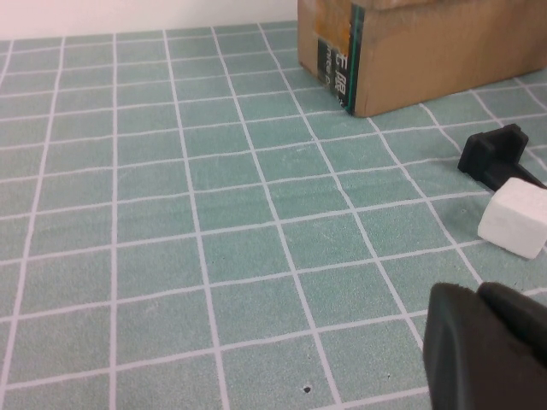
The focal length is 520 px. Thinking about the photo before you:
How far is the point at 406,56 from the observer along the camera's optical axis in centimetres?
38.0

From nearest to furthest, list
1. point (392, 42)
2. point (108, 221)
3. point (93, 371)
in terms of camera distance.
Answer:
1. point (93, 371)
2. point (108, 221)
3. point (392, 42)

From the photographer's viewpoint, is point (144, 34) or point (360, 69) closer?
point (360, 69)

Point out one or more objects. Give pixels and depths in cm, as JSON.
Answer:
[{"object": "white block", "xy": [515, 216], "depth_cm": 28.3}]

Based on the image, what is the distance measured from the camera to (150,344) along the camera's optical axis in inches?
9.89

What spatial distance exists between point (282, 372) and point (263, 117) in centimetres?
22.2

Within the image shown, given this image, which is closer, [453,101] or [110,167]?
[110,167]

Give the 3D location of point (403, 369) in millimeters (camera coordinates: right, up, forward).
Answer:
(62, -71, 243)

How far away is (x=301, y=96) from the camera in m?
0.43

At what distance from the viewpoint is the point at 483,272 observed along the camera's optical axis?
288 millimetres

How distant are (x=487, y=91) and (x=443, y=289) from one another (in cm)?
37.6

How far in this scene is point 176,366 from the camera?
242mm

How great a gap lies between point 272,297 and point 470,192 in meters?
0.16

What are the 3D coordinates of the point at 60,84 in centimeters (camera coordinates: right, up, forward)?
(-17.7, 11.2, 44.1)

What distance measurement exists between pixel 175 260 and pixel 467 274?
0.16m

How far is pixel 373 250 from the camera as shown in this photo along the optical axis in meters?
0.30

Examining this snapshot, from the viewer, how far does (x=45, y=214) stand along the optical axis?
319 millimetres

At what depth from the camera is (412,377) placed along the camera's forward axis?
24.0cm
